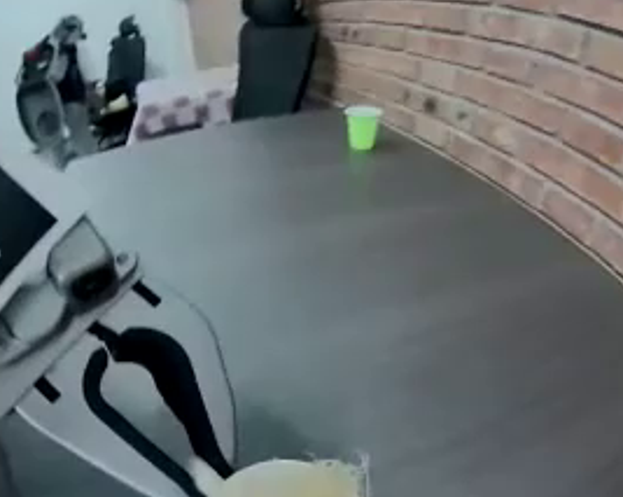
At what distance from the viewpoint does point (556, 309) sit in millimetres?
394

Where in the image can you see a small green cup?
(358, 129)

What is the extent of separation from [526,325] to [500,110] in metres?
0.441

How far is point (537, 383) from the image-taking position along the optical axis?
304 mm

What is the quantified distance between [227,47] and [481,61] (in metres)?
2.243

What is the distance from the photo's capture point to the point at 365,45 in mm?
978

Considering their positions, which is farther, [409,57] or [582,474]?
[409,57]

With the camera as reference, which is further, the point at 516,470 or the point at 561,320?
the point at 561,320

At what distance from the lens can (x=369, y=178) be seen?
2.171ft

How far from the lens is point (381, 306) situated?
15.13 inches

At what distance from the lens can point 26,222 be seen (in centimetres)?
11.3

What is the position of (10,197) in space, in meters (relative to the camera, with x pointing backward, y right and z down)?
(-0.110, -0.112, -0.026)

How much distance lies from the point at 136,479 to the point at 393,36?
1.014 meters

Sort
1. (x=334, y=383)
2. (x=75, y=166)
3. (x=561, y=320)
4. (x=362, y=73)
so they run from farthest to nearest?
(x=362, y=73) > (x=75, y=166) > (x=561, y=320) > (x=334, y=383)

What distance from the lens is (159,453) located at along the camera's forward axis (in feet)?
0.468

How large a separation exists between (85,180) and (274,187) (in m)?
0.440

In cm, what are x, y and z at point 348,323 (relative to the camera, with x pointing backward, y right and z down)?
(-36.2, 4.0, 7.6)

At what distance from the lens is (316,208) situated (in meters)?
0.560
